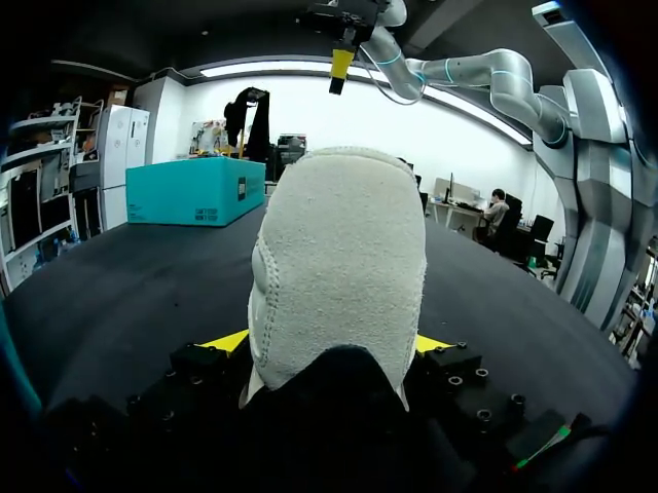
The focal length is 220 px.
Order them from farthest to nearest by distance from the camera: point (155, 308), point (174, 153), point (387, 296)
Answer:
point (174, 153)
point (155, 308)
point (387, 296)

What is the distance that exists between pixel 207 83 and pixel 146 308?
159.92 inches

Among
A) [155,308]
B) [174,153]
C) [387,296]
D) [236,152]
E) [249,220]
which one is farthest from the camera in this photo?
[174,153]

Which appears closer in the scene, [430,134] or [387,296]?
[387,296]

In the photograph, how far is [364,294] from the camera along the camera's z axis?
2.44 inches

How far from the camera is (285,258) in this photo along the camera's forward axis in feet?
0.213

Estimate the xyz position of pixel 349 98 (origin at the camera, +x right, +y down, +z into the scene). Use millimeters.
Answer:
(332, -2296, 2647)

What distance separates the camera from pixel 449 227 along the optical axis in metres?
2.975

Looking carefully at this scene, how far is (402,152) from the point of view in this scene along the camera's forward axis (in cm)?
293.9

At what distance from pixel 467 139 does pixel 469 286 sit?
3.977 metres

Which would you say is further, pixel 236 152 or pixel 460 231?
pixel 460 231

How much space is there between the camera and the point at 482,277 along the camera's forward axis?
290 millimetres

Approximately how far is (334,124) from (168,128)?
265.3 cm

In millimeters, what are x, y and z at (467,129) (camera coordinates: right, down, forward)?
(2471, -2145, 2784)

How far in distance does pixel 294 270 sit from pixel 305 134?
324.3cm

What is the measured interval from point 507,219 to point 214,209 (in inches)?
134.11

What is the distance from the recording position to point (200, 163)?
0.346 m

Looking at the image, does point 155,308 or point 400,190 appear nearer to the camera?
point 400,190

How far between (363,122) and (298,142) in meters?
1.083

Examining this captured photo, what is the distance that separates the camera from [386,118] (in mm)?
2765

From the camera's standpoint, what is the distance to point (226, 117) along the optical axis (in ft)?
6.555

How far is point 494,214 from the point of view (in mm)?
2463

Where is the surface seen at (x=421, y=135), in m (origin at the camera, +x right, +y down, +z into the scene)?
(1.488, -1.845, 2.846)
